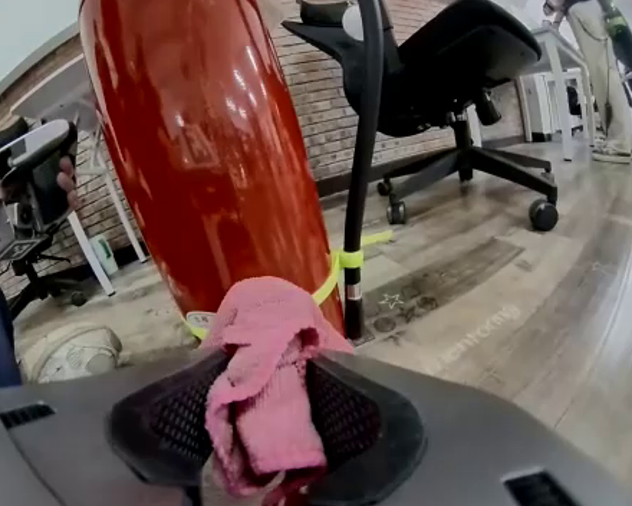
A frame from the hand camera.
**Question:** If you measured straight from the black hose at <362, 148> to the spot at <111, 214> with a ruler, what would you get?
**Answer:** 135 centimeters

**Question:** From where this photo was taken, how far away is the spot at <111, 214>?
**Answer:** 85 centimeters

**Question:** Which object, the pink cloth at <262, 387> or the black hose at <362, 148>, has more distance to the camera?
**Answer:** The black hose

